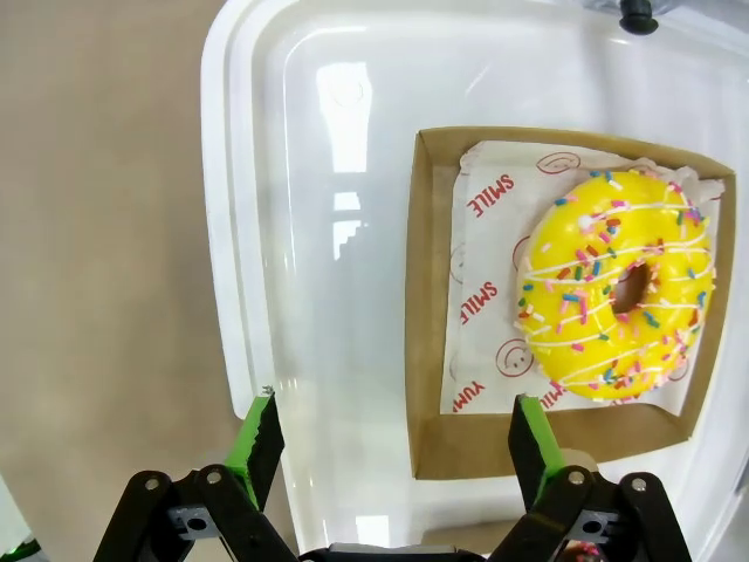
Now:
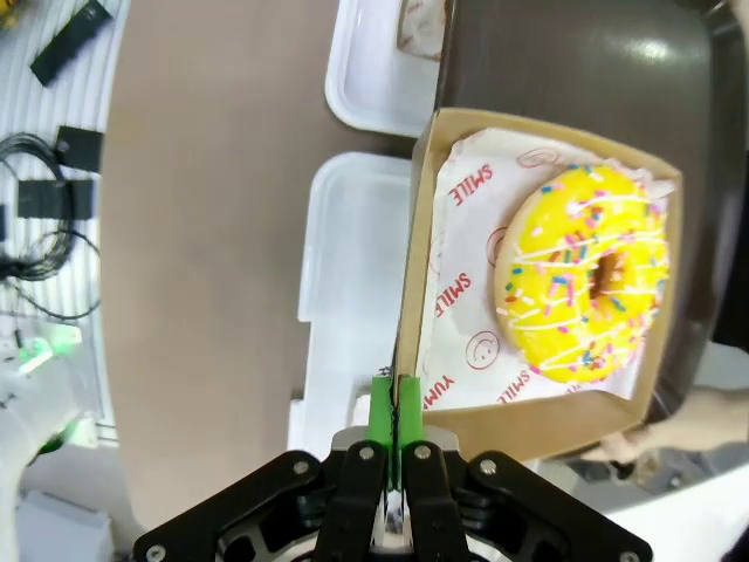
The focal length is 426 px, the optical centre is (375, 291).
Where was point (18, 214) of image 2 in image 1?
out of view
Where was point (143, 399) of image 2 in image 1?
[60, 531]
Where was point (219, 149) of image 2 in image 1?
[52, 67]
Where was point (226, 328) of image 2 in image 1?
[125, 429]
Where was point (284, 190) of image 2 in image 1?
[170, 103]
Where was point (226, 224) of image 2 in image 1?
[74, 211]
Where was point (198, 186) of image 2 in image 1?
[26, 149]
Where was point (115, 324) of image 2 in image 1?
out of view
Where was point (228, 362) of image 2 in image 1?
hidden
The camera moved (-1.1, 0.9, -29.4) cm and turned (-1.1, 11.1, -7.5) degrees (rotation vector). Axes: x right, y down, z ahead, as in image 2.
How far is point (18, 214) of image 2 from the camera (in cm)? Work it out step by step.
In image 1: out of view, so can't triangulate
Depth ~ 49.0 cm
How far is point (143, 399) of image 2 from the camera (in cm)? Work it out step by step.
In image 1: (60, 531)
Lens distortion: too large to triangulate
Depth ~ 46.6 cm
